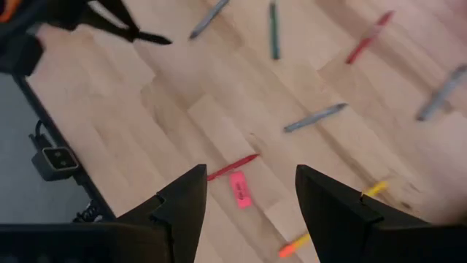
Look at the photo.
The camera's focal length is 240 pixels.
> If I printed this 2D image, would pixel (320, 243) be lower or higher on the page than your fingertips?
lower
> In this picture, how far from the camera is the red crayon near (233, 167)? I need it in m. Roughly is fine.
0.34
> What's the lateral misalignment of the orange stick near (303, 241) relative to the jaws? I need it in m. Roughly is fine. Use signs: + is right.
0.09
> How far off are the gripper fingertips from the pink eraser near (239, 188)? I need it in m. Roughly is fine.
0.24
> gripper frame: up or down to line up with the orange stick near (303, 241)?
down
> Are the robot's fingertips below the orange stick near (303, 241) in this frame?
no
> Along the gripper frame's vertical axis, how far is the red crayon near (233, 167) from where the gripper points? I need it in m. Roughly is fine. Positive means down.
0.11
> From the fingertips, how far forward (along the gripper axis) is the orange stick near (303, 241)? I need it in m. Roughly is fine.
0.15
